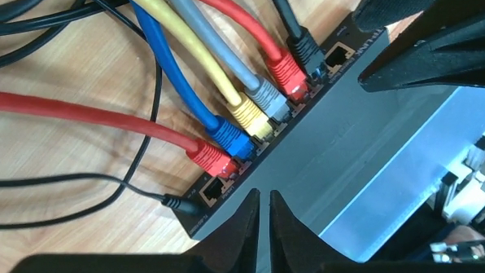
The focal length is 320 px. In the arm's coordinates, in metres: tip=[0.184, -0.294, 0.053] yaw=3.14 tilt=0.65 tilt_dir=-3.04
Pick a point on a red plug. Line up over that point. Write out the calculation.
Red plug: pixel (214, 160)
Going straight down, the gripper lands at: (226, 156)
Gap right in the image ≈ -0.007 m
Gap up in the image ≈ 0.002 m
Image right, in the arm's axes = (cos(yaw), sin(yaw)) = (cos(3.14), sin(3.14)) = (-1.000, 0.002)
Image up, in the arm's axes = (-sin(yaw), cos(yaw)) = (-0.002, -1.000)
Move = gap right × image right + gap up × image up = -0.007 × (-1.000, 0.002) + 0.002 × (-0.002, -1.000) = (0.007, -0.002) m
Goal = tip + move = (0.184, -0.294) + (0.007, -0.002) = (0.191, -0.296) m
Distance to move = √(0.007² + (-0.002)²) = 0.007 m
Lined up before moving (within 0.02 m)? 0.007 < 0.02, so yes
